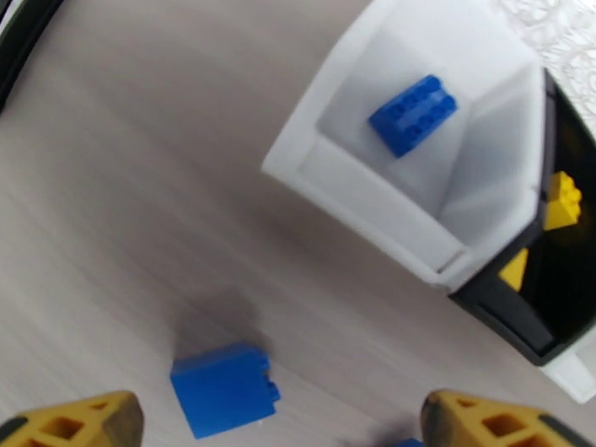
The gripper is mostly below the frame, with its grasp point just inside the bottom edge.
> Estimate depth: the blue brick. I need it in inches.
about 7.6 in
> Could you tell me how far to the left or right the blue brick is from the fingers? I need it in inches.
right by 3.3 in
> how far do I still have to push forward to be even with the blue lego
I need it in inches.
about 1.5 in
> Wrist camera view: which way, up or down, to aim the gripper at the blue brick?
up
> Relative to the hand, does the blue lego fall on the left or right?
left
